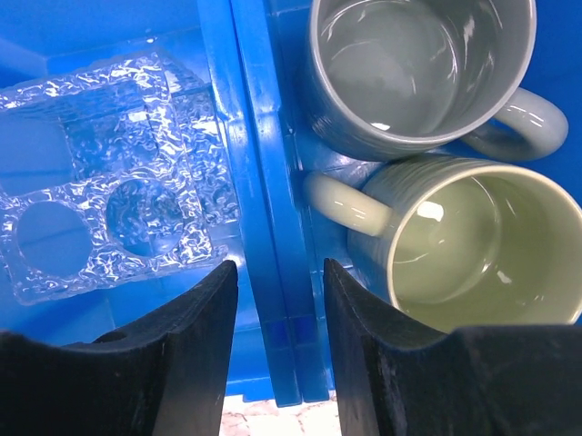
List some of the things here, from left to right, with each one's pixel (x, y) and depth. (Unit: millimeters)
1. blue plastic bin: [39, 38]; 203 mm
2. clear plastic tray: [129, 209]; 162 mm
3. blue plastic bin: [281, 137]; 124 mm
4. gray mug: [384, 80]; 220 mm
5. green mug: [451, 242]; 232 mm

